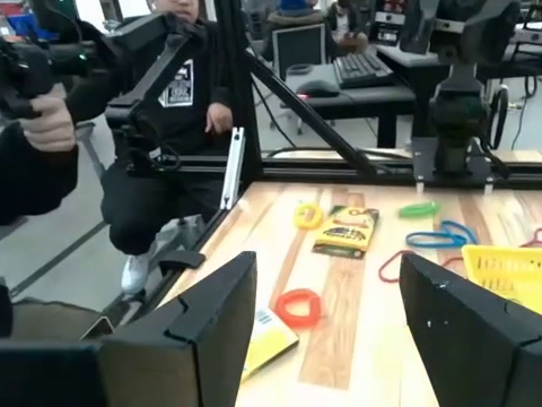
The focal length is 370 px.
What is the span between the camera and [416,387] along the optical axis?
30.7 centimetres

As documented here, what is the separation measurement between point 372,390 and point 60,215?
2.72 meters

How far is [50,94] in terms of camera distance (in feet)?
1.73

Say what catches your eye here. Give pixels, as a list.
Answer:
- person (1,147)

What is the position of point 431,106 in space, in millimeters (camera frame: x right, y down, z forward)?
(252, -151, 558)

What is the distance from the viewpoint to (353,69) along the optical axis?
3.711 ft

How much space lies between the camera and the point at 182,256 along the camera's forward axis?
1.666 ft

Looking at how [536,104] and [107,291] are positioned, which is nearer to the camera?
[107,291]

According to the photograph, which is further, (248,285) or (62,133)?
(62,133)

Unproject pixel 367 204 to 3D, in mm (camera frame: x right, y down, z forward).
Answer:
(158, 1, 591)

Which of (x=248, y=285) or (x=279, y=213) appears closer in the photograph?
(x=248, y=285)

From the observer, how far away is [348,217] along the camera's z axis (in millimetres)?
540

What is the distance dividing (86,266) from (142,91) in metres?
1.58

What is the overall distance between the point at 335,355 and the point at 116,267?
71.85 inches

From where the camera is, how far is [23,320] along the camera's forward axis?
743 millimetres

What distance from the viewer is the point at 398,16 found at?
1.234ft

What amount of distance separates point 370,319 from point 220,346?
34.2cm

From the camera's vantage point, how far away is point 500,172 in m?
0.59
